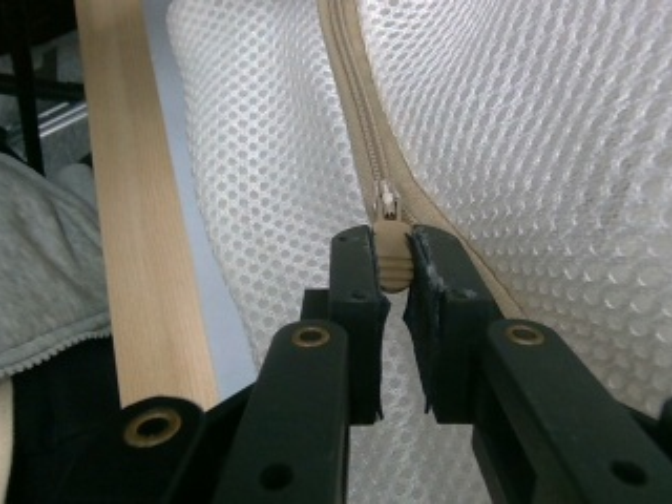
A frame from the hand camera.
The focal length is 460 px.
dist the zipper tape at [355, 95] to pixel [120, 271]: 15.2 cm
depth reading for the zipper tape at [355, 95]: 14.4 cm
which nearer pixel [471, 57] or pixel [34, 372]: pixel [471, 57]
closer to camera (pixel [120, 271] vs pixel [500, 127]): pixel [500, 127]
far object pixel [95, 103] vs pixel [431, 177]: pixel [95, 103]
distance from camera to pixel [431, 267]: 8.4 cm
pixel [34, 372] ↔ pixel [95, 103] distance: 15.5 cm
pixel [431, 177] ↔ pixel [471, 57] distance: 3.8 cm
